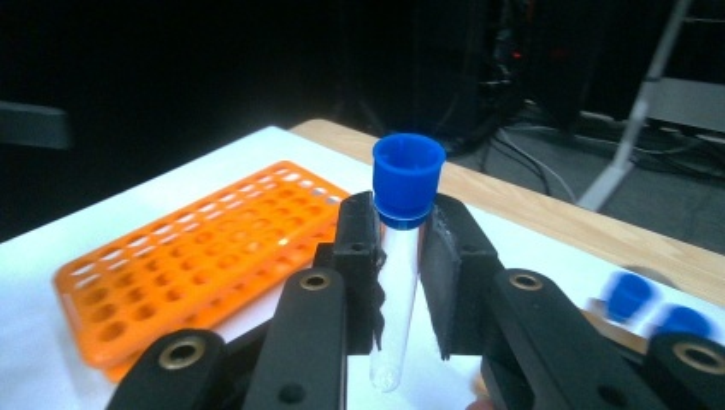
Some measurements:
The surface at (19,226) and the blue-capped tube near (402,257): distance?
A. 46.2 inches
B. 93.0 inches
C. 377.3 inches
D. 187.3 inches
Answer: A. 46.2 inches
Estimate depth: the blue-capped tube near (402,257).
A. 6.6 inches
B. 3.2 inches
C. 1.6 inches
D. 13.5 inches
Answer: B. 3.2 inches
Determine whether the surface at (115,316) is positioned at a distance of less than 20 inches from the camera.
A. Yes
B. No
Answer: A. Yes
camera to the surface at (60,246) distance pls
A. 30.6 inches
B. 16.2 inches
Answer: B. 16.2 inches
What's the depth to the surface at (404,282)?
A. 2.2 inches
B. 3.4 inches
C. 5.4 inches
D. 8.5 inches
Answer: B. 3.4 inches
